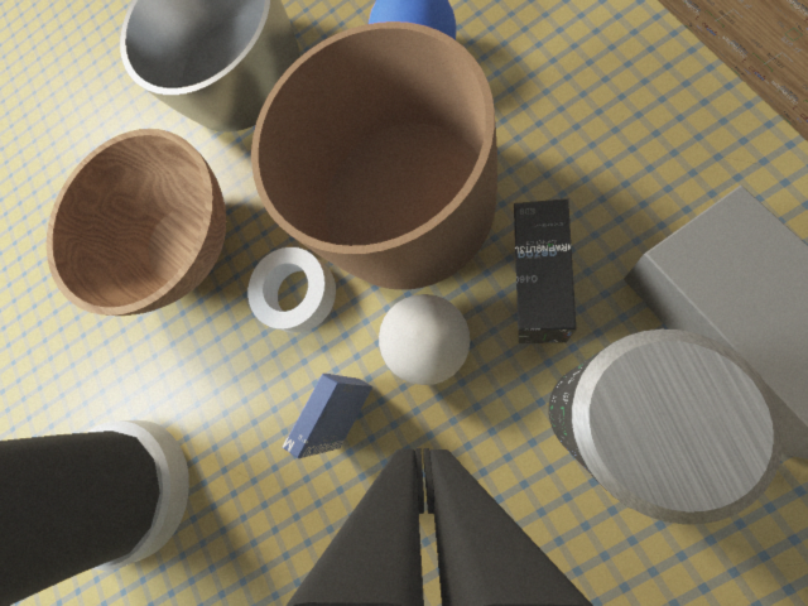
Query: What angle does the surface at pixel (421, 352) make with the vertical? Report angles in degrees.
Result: 65
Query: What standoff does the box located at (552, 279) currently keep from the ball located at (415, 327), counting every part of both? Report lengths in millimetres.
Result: 26
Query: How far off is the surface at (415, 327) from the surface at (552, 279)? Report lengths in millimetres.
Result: 71
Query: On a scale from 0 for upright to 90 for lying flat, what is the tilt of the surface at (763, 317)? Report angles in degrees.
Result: 90
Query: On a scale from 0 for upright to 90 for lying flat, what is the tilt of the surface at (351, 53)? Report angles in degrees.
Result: 0
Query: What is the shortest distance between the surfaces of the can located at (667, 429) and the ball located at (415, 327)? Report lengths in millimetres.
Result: 48
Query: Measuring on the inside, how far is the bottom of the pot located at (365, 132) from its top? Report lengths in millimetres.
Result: 79
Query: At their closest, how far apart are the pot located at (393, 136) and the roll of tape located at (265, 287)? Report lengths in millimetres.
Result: 8
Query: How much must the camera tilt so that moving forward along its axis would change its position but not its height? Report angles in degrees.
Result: 72
